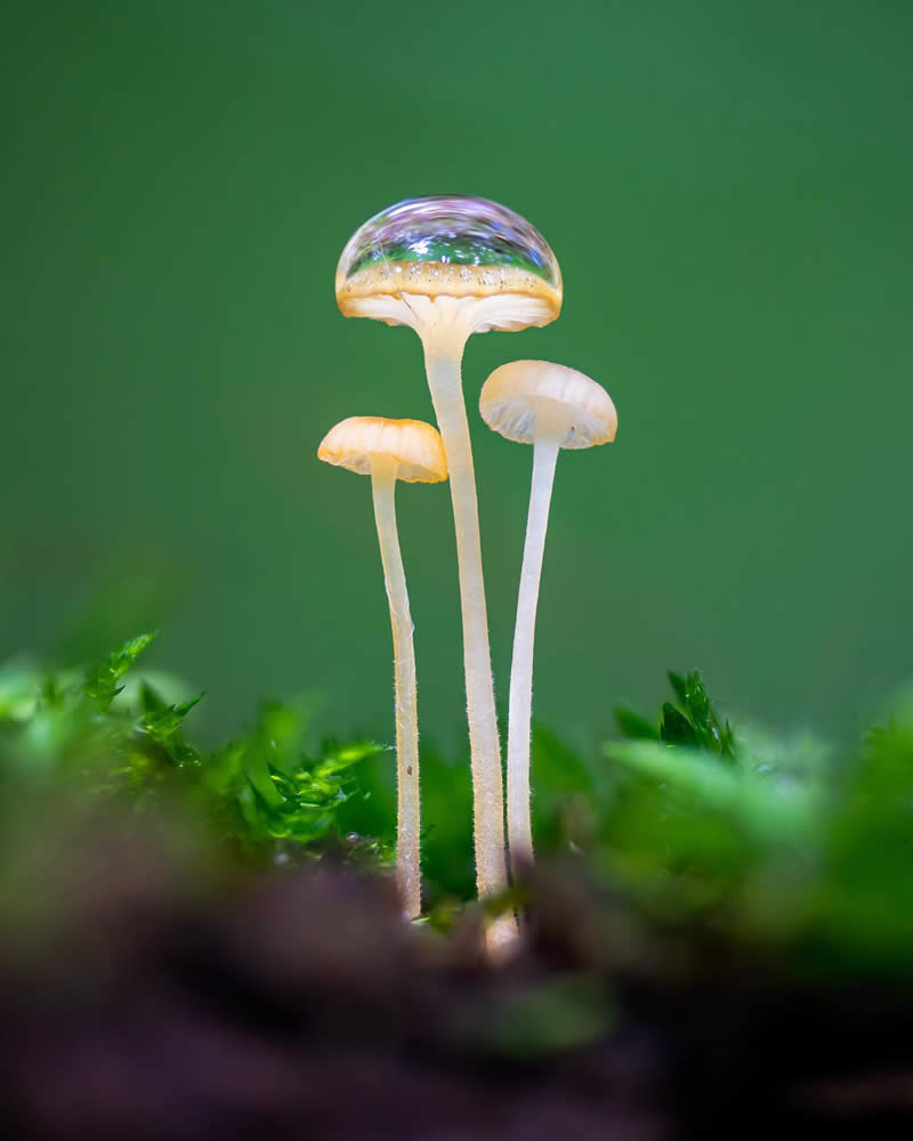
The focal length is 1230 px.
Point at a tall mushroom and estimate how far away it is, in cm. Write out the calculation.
Location: (444, 309)
Endpoints: (444, 201), (495, 891)
Size in pixels = sqrt((495 - 444)^2 + (891 - 201)^2) = 692 px
True size: about 1.8 cm
Distance from the camera = focal length * true size / size in pixels = 1230 * 1.8 / 692 = 3.2 cm
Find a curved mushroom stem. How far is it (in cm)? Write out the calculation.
Location: (471, 614)
Endpoints: (439, 299), (503, 943)
Size in pixels = sqrt((503 - 439)^2 + (943 - 299)^2) = 647 px
True size: about 1.7 cm
Distance from the camera = focal length * true size / size in pixels = 1230 * 1.7 / 647 = 3.2 cm
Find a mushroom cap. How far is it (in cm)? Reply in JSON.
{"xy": [450, 258], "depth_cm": 3.0}
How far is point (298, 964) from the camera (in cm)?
1.9
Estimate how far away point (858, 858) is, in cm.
2.0
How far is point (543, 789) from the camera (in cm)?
3.8
